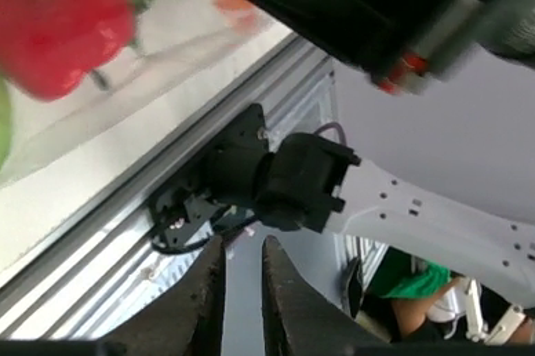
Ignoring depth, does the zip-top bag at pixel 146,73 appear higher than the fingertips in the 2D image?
yes

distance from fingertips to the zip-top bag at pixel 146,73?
341 millimetres

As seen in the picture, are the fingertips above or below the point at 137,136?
below

